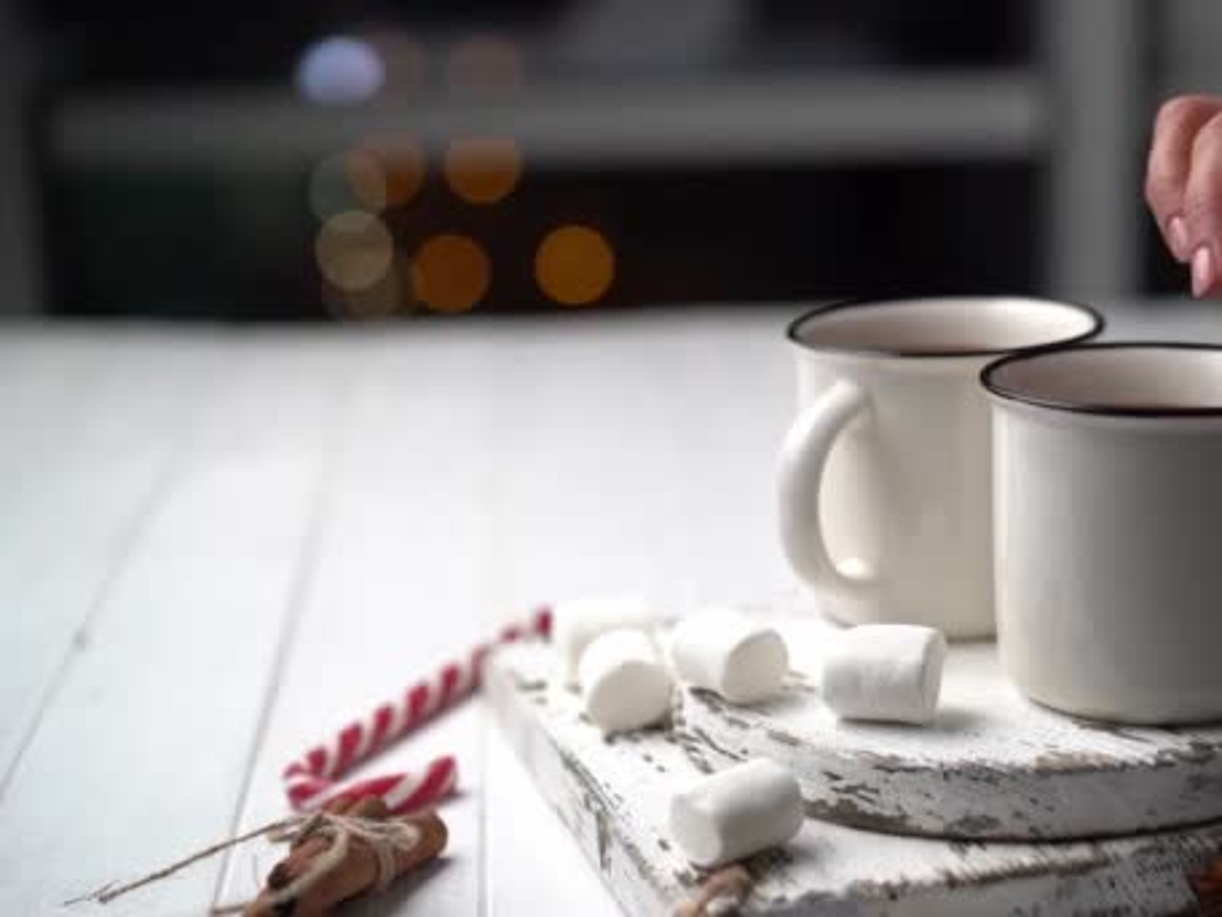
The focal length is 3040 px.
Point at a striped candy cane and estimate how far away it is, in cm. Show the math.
Pixel: (389, 727)
Edges: (298, 811), (553, 615)
Size in pixels = √((553 − 298)² + (811 − 615)²) = 322 px
Real size ≈ 8.0 cm
Distance = focal length × real size ÷ size in pixels = 3040 × 8.0 ÷ 322 = 75.5 cm
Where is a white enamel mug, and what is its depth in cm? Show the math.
Pixel: (1161, 526)
Edges: (1129, 344), (1193, 719)
Size in pixels = √((1193 − 1129)² + (719 − 344)²) = 380 px
Real size ≈ 8.4 cm
Distance = focal length × real size ÷ size in pixels = 3040 × 8.4 ÷ 380 = 67.2 cm
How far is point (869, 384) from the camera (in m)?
0.731
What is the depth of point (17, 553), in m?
0.939
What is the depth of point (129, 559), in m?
0.937
